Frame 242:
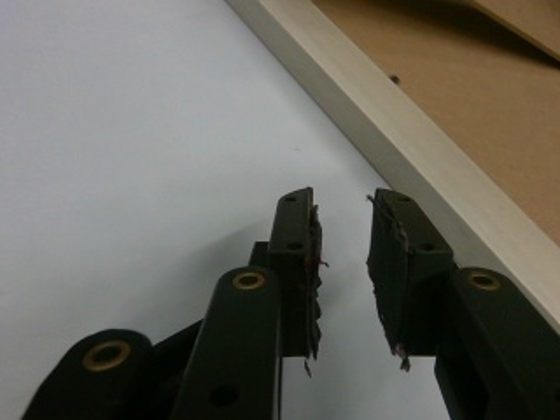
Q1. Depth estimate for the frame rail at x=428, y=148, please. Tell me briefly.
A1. About 149 millimeters from the camera.

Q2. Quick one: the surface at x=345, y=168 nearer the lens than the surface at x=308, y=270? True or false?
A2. False.

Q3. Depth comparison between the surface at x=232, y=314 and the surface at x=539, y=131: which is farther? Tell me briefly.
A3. the surface at x=539, y=131

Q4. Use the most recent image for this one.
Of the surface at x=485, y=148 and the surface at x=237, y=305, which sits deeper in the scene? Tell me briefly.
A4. Farther: the surface at x=485, y=148

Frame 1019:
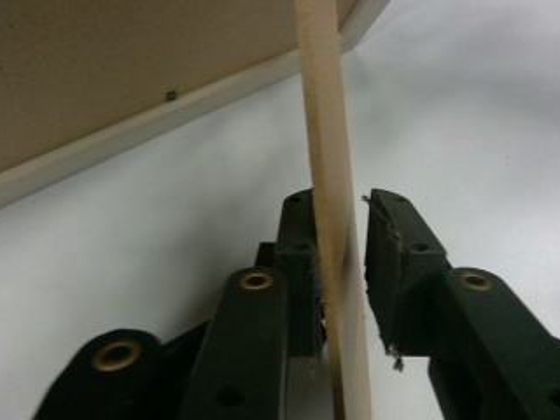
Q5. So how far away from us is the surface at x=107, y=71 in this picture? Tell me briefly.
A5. Approximately 140 millimeters.

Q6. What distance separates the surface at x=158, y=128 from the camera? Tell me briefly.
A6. It's roughly 189 millimeters from the lens.

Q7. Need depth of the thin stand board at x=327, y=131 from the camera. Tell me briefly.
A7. Its depth is about 78 millimeters.

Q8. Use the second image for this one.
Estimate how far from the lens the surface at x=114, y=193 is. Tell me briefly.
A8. Its depth is about 178 millimeters.

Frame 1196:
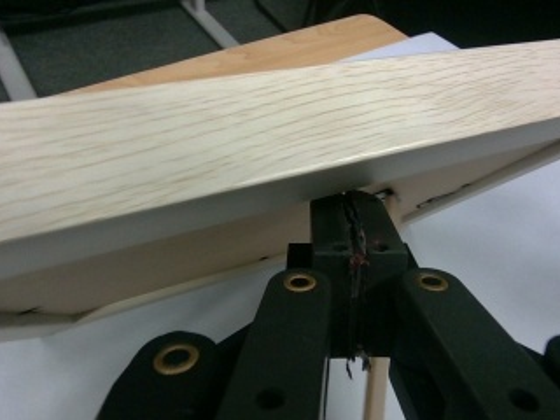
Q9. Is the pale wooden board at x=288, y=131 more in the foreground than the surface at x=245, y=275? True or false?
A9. True.

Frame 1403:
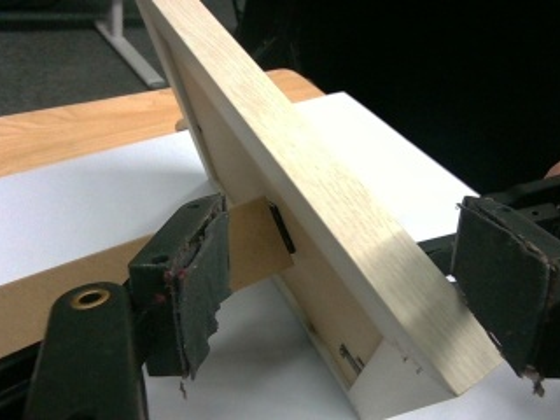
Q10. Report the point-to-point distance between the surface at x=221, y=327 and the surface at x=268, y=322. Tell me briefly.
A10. Roughly 36 millimeters.

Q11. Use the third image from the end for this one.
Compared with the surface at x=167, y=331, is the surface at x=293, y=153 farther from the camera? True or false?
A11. True.

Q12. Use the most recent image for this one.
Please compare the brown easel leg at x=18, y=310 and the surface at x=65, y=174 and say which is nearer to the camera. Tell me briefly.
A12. That would be the brown easel leg at x=18, y=310.

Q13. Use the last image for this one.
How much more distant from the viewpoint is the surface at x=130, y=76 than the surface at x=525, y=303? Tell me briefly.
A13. The gap is 1475 millimeters.

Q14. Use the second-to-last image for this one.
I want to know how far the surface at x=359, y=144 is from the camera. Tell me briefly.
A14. The depth is 99 millimeters.

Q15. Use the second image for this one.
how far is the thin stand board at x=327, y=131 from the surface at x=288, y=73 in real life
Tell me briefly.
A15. That's roughly 147 millimeters.

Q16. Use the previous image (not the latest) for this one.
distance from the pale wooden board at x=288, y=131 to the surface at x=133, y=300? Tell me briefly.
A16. Around 177 millimeters, point to point.

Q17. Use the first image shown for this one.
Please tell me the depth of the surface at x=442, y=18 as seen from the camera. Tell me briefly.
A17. 216 millimeters, roughly.

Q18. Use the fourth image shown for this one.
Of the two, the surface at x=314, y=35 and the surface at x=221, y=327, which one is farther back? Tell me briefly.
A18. It's the surface at x=314, y=35.

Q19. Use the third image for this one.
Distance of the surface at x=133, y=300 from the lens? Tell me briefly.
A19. Close to 232 millimeters.

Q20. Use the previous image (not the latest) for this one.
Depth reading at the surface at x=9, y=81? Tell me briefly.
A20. Around 1265 millimeters.

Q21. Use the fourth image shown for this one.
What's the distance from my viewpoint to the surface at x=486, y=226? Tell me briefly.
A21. That's 85 millimeters.

